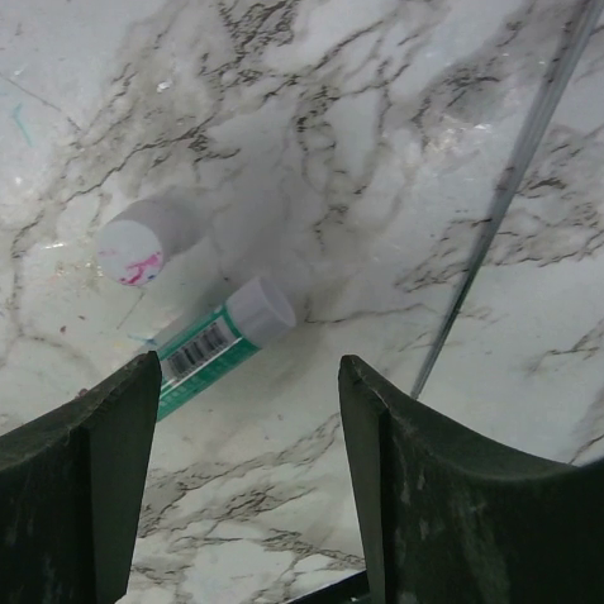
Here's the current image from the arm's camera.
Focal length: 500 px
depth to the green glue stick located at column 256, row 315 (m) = 0.150
